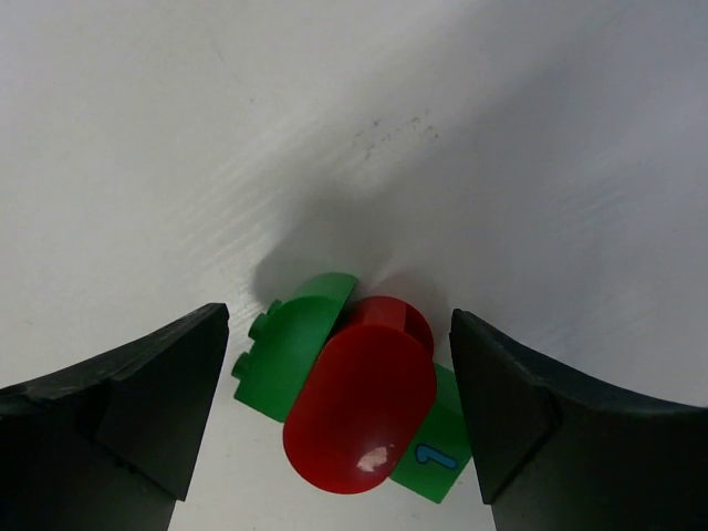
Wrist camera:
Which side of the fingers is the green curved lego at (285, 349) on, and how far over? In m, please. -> 0.015 m to the left
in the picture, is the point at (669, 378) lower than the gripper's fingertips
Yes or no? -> yes
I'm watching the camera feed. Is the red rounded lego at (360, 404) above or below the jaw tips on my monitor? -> below
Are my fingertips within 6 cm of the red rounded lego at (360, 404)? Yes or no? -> yes
